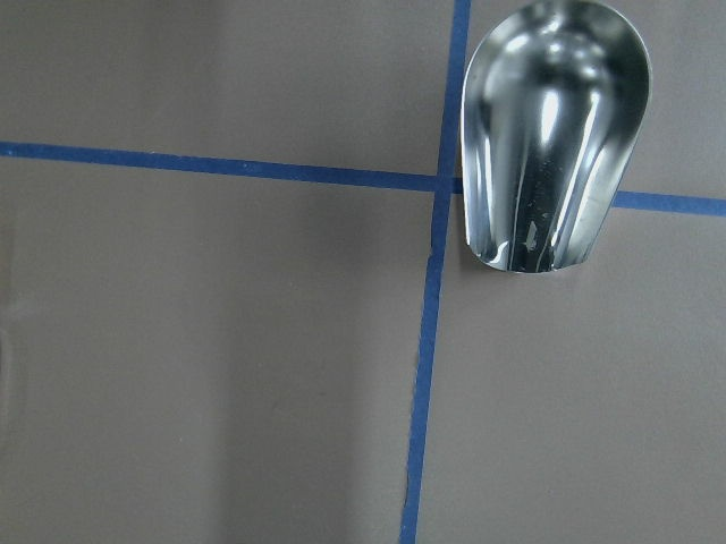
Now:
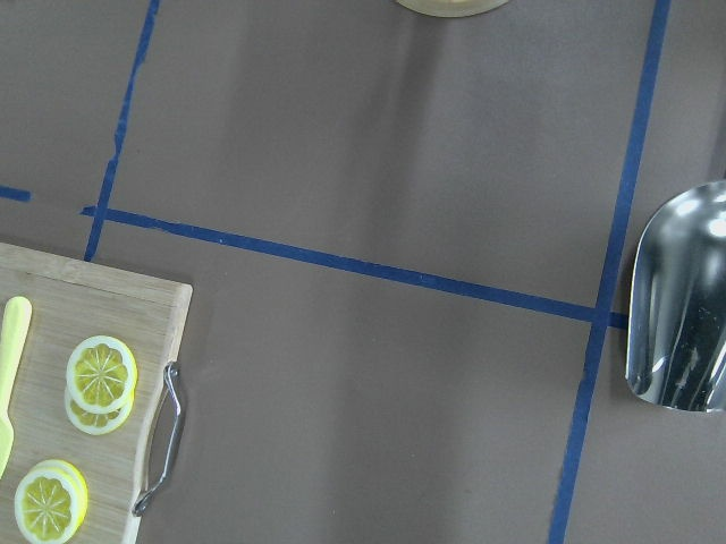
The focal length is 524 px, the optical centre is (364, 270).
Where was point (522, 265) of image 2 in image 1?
[354, 138]
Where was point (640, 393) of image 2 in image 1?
[488, 261]
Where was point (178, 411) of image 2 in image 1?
out of view
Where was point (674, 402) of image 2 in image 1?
[522, 265]
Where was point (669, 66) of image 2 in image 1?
out of view
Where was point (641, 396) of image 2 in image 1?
[490, 263]
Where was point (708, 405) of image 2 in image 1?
[557, 262]
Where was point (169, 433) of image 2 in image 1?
out of view
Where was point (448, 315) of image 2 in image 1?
[280, 205]
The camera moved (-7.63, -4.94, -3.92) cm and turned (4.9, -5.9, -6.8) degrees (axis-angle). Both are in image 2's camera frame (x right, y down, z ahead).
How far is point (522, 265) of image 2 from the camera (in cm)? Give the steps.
Same point in image 1: (354, 138)
Lens distortion: small
Without the rotation = (354, 138) rotated by (-4.9, 5.9, 6.8) degrees = (421, 187)
Shift in x = 421 - 522 = -101 px
Pixels from centre = 421 - 364 = 57 px
Depth = (focal length * move right - pixels from centre * move ahead) / shift = (524 * (-7.63) - 57 * (-3.92)) / (-101) = (-3998.12 - (-223.44)) / (-101) = -3774.68 / (-101) = 37.4 cm
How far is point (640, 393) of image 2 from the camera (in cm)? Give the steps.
Same point in image 1: (488, 261)
Lens distortion: small
Without the rotation = (488, 261) rotated by (-4.9, 5.9, 6.8) degrees = (545, 325)
Shift in x = 545 - 640 = -95 px
Pixels from centre = 545 - 364 = 181 px
Depth = (focal length * move right - pixels from centre * move ahead) / shift = (524 * (-7.63) - 181 * (-3.92)) / (-95) = (-3998.12 - (-709.52)) / (-95) = -3288.6 / (-95) = 34.6 cm
